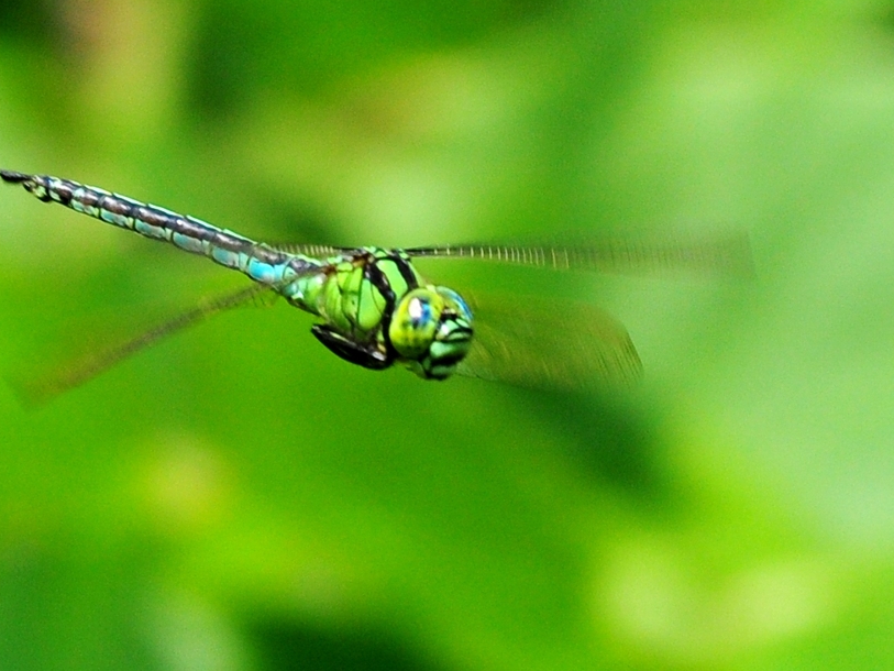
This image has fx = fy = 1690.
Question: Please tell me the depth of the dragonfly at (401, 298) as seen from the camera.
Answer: 16.0 centimeters

